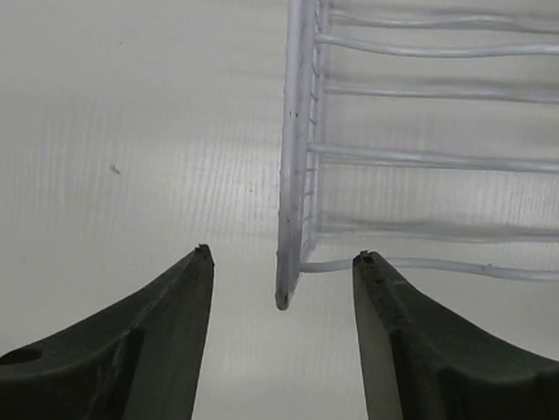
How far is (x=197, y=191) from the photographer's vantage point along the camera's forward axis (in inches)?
12.33

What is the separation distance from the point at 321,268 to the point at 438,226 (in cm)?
7.4

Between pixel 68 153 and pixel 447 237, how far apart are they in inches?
9.41

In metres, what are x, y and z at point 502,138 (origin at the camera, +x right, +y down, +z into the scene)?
(0.130, -0.042, 0.285)

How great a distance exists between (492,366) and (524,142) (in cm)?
25.4

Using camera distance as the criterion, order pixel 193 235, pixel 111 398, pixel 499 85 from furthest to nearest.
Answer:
pixel 193 235, pixel 499 85, pixel 111 398

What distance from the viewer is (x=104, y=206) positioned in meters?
0.32

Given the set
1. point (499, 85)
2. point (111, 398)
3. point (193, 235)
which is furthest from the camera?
point (193, 235)

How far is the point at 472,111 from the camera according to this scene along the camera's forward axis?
11.27 inches

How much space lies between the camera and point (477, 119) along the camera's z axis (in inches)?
11.27

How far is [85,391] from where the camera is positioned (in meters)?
0.06

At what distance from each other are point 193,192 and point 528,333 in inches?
8.61

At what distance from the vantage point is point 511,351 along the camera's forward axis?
0.07 meters

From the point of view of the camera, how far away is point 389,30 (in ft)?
0.95

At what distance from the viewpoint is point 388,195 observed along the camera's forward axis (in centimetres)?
29.7

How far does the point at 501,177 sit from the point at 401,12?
0.11m

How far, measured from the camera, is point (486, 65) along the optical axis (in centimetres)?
28.3

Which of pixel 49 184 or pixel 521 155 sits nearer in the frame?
pixel 521 155

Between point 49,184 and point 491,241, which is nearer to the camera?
point 491,241

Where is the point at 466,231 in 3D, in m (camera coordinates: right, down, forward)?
(0.111, 0.012, 0.293)

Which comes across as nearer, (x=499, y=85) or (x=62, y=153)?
(x=499, y=85)

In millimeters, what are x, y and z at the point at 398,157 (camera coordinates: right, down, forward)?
(70, -31, 294)

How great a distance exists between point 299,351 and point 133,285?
112 millimetres
